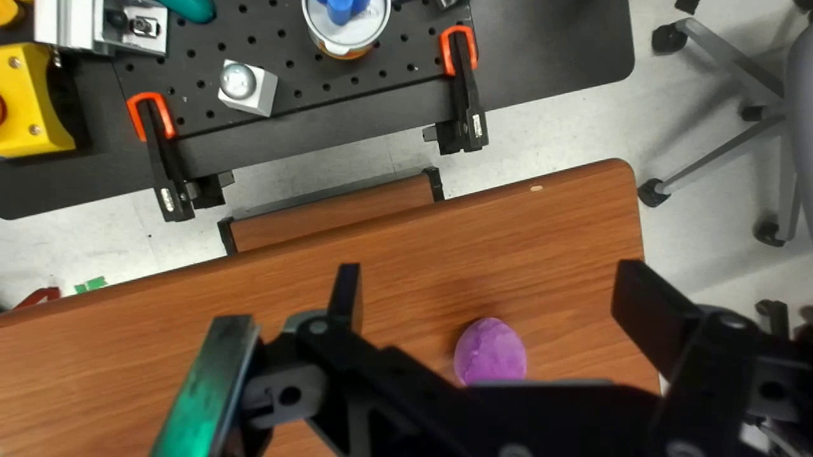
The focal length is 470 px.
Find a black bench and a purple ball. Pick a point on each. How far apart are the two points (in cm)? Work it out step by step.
Black bench: at (552, 51), depth ≈ 42.8 cm
Purple ball: at (489, 351), depth ≈ 41.1 cm
Difference in the image plane ≈ 27.8 cm
Depth difference = 42.8 − 41.1 = 1.7 cm
Distance = √(difference in the image plane² + depth difference²) = √(27.8² + 1.7²) = 27.9 cm
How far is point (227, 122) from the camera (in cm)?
39.8
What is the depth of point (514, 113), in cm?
117.2
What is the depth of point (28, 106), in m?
0.335
